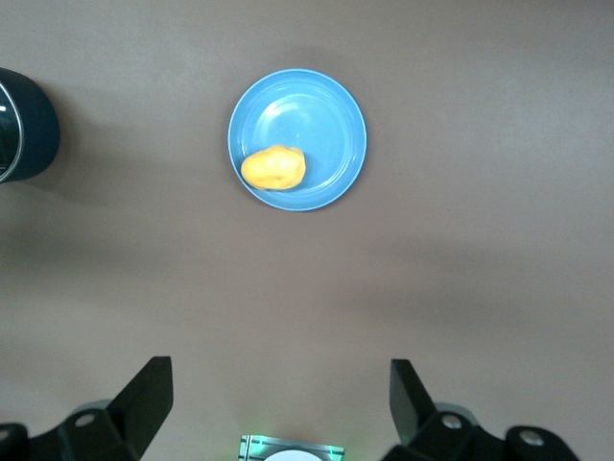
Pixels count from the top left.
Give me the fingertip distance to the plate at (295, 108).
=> Around 44.6 cm
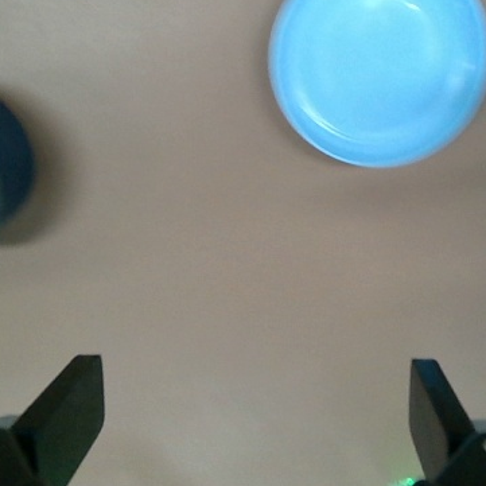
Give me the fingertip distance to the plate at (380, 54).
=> Around 38.6 cm
